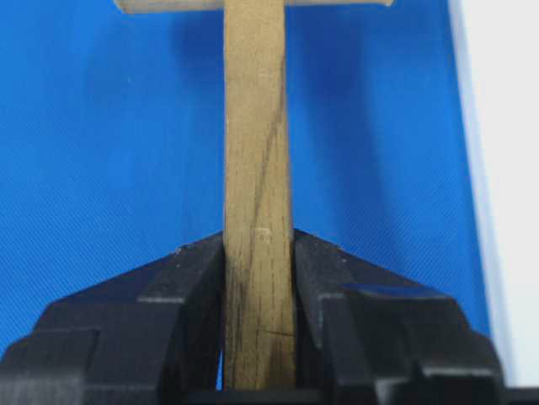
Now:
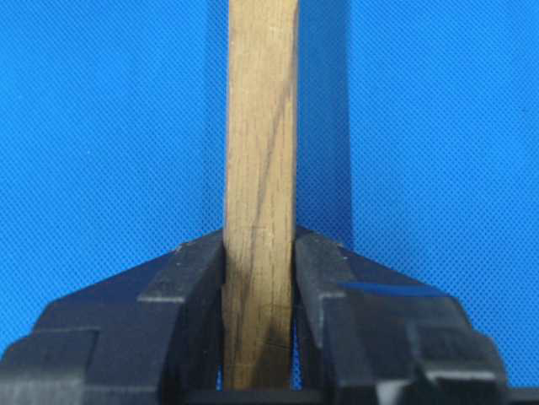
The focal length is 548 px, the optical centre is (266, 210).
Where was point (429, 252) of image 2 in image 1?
hidden
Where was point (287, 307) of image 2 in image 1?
moved
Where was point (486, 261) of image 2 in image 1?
hidden
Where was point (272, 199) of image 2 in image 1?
moved
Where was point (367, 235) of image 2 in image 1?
hidden
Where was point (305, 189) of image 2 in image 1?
hidden
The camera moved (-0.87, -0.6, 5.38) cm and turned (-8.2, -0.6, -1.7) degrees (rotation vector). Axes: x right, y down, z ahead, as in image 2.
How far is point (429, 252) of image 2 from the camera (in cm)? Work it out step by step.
Same point in image 1: hidden, so can't triangulate
Depth ≈ 15.3 cm
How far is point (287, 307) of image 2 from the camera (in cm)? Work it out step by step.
Same point in image 1: it moved, so can't triangulate
Depth ≈ 12.6 cm
